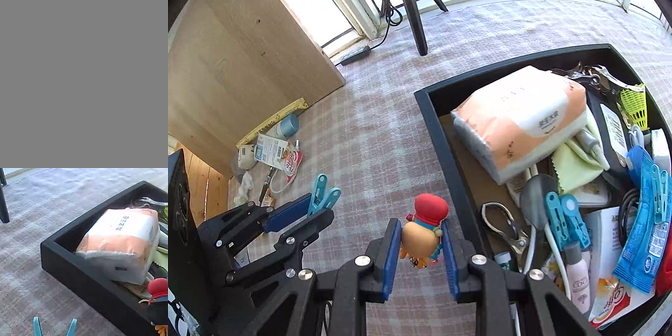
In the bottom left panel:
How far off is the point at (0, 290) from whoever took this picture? 21.6 cm
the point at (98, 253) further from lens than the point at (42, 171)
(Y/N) N
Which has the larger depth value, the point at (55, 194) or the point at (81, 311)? the point at (55, 194)
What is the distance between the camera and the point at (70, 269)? 20.8 cm
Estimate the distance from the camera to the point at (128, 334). 20.1 cm
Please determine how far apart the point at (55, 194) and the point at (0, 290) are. 24.3 cm
